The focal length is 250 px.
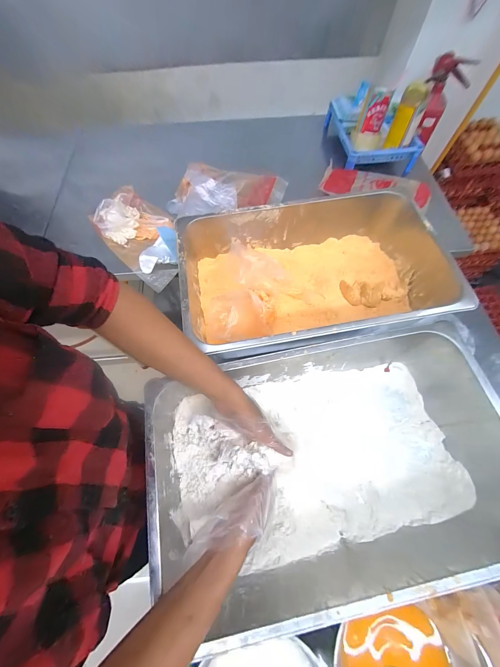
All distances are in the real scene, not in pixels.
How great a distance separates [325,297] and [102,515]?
0.56 meters

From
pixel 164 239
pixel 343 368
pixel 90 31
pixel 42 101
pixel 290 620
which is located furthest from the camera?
pixel 42 101

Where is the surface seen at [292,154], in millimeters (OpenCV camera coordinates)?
(155, -646, 907)

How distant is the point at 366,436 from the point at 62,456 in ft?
1.64

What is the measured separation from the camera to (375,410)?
52.3cm

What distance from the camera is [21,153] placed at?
44.33 inches

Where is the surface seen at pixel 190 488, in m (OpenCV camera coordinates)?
(-0.097, 0.253, 0.411)

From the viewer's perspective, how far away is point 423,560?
0.34 metres

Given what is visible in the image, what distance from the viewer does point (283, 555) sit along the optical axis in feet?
1.33

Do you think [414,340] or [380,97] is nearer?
[414,340]

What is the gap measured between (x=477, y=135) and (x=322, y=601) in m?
1.82

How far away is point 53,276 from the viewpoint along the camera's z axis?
243 mm

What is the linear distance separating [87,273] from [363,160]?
2.886 feet

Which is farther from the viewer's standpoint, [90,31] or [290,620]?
[90,31]

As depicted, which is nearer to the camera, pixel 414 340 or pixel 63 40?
pixel 414 340

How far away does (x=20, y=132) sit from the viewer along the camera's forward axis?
45.37 inches

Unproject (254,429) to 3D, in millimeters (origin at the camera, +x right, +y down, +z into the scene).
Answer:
(6, 141, 368)

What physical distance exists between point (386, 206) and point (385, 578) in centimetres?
67.0

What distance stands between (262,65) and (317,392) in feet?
4.59

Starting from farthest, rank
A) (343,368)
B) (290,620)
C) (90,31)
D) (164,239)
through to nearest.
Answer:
(90,31)
(164,239)
(343,368)
(290,620)

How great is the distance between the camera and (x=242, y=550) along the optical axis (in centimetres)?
33.0

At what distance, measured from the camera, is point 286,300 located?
0.62m

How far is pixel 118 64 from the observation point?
3.272 ft
